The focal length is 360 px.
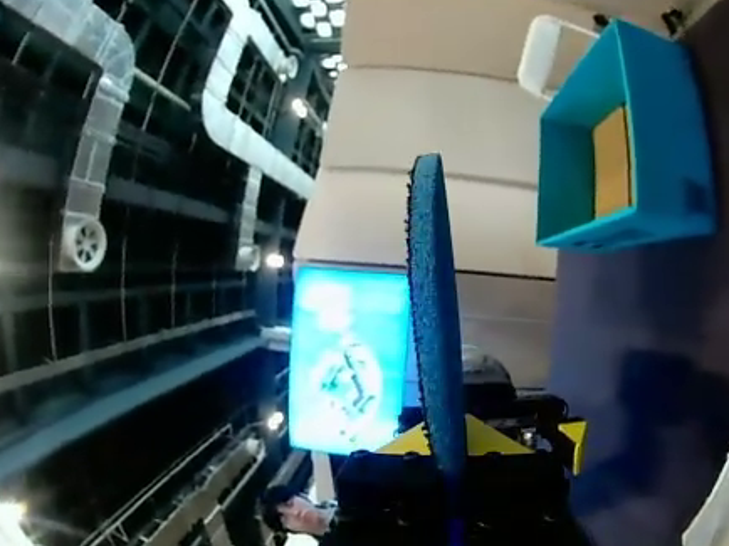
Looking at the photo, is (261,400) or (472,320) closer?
(472,320)

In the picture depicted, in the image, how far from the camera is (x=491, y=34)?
168.6 centimetres

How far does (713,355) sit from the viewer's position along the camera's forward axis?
261 mm

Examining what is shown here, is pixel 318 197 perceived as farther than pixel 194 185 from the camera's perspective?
No

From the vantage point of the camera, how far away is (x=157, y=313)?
4.115 metres

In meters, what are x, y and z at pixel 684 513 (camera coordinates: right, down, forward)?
(0.388, 0.322, 0.232)

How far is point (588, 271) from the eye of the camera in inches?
25.72

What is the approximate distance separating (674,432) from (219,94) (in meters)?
5.055

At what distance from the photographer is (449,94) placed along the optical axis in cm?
217.2

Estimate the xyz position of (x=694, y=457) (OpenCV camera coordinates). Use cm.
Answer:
(39.8, 24.0, 25.1)

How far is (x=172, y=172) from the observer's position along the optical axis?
402.2 centimetres

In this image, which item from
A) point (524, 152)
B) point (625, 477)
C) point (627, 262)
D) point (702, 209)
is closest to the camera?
point (702, 209)

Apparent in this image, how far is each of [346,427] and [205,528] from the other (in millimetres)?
4452

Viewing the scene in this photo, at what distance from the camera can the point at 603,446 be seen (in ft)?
1.632

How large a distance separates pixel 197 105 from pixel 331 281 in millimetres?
3489

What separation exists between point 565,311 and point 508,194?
4.880 ft

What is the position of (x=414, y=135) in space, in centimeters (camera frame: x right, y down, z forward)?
(29.2, -90.9, 219.9)

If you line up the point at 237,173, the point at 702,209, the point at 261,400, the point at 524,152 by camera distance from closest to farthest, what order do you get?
the point at 702,209 → the point at 524,152 → the point at 237,173 → the point at 261,400

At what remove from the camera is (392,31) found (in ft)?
6.134

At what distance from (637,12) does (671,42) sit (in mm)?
1417

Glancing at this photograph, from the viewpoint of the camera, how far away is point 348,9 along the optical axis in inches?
67.76

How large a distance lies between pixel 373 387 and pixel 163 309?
3.694 meters
